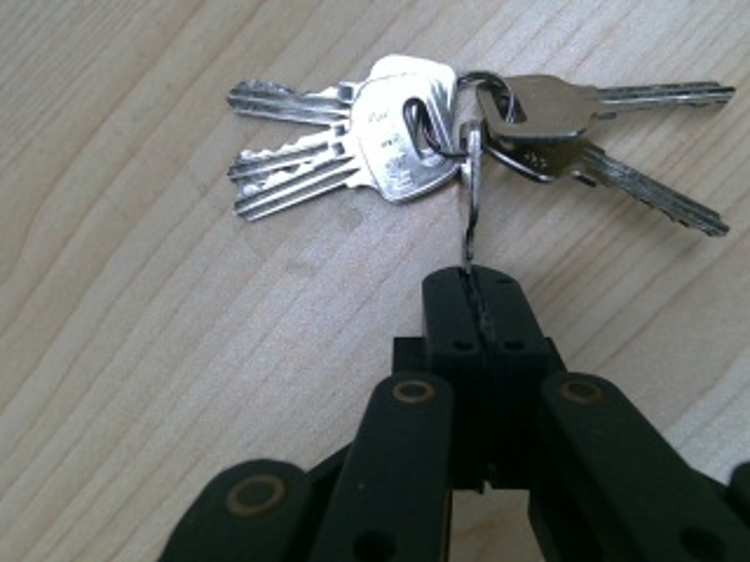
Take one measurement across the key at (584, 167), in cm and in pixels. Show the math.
Actual span ≈ 4.7 cm
Edge pixels: (488, 137), (707, 206)
Apparent span = sqrt((707 - 488)^2 + (206 - 137)^2) = 230 px
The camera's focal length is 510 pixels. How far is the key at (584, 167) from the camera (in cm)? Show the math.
Depth = focal length * actual span / apparent span = 510 * 4.7 / 230 = 10.4 cm
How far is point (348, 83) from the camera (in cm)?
11.3
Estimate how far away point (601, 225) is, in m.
0.108
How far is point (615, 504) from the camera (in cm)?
5.2
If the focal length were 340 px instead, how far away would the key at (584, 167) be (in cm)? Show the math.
Depth = focal length * actual span / apparent span = 340 * 4.7 / 230 = 6.9 cm
